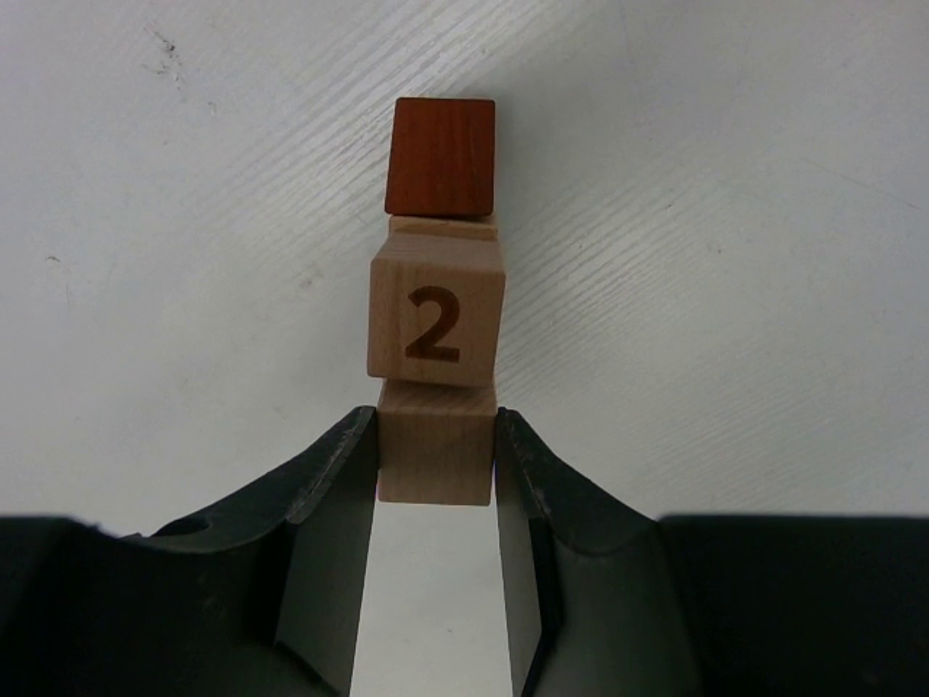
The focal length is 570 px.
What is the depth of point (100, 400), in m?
0.247
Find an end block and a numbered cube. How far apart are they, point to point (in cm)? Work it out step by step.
End block: pixel (440, 157), depth ~ 15.8 cm
Numbered cube: pixel (434, 323), depth ~ 13.0 cm
Offset across the image ~ 4.8 cm
Depth offset = 15.8 - 13.0 = 2.8 cm
Straight-line distance = sqrt(offset across the image**2 + depth offset**2) = sqrt(4.8**2 + 2.8**2) = 5.6 cm
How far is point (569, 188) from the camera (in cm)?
20.3
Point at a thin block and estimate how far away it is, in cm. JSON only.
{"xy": [443, 225], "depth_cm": 15.0}
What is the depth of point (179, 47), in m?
0.190
